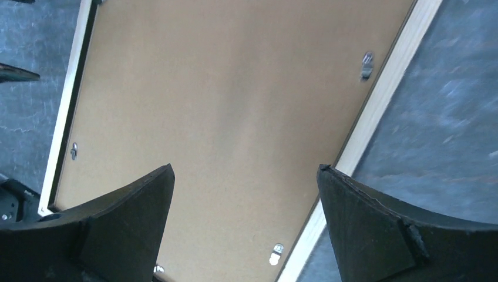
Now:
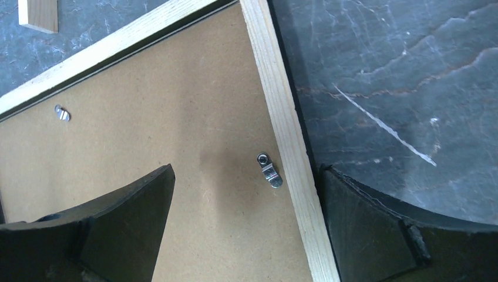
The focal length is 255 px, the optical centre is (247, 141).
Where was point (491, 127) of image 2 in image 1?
out of view
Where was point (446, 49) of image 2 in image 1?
out of view
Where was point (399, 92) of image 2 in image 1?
out of view
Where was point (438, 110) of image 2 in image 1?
out of view
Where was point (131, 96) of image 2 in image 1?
out of view
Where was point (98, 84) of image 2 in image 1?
out of view
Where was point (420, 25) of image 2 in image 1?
out of view
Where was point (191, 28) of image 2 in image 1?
out of view
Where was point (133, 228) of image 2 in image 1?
on the gripper
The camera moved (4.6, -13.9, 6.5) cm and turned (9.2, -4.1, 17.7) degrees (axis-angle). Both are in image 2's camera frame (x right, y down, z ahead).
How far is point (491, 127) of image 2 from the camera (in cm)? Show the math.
In image 1: out of view, so can't triangulate
Estimated depth: about 12.5 cm
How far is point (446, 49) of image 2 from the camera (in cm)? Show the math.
In image 1: out of view, so can't triangulate
Estimated depth: about 13.0 cm
